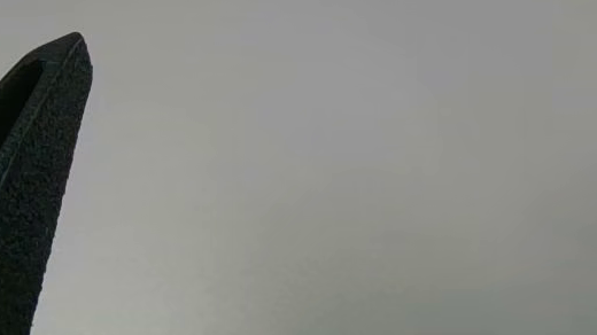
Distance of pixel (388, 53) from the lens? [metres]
Seen from the camera, pixel (388, 53) lies at a depth of 0.319 meters.
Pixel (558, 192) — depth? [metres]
Pixel (558, 192) lies at roughly 0.267 meters from the camera.
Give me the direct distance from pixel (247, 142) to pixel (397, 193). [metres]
In the real scene, pixel (247, 142) and pixel (397, 193) are separated by 0.062 meters, point to point.
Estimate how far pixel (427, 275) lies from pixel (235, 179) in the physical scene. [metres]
The actual distance between pixel (235, 179) and pixel (427, 275) is close to 0.078 meters.
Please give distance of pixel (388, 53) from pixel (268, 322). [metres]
Measured in 3D, the distance from pixel (388, 53) to pixel (268, 322) is 0.135 meters.
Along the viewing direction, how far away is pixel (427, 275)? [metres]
The camera's distance to pixel (427, 275) comes out to 0.248 meters.
